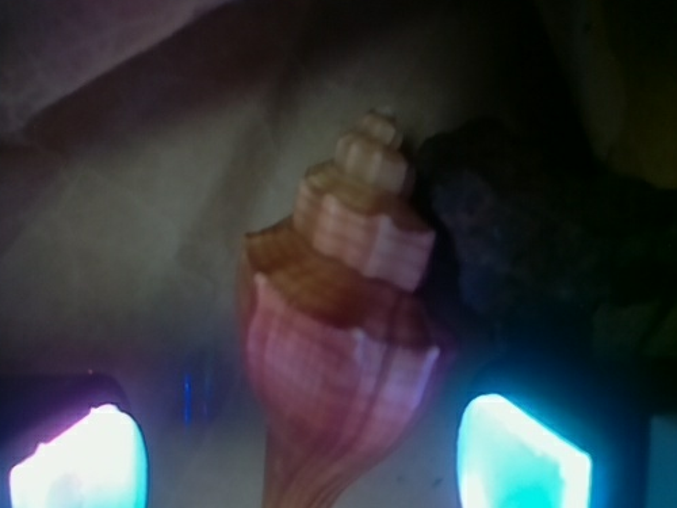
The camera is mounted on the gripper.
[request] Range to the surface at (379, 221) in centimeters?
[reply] 6.0 cm
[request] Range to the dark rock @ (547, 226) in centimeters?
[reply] 5.9 cm
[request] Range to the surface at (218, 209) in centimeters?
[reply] 7.9 cm
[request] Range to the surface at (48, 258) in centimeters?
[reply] 7.8 cm
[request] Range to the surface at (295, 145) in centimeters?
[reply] 7.9 cm
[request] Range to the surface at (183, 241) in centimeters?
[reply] 7.9 cm
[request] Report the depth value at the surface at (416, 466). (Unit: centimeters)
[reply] 8.2 cm
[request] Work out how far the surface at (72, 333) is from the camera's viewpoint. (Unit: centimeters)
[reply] 7.9 cm
